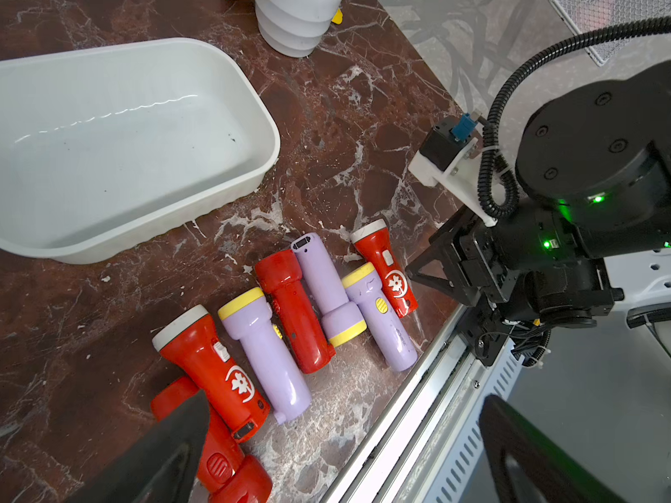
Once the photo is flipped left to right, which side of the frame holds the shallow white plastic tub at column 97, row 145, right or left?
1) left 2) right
2

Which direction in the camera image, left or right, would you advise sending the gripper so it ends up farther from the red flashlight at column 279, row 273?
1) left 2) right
2

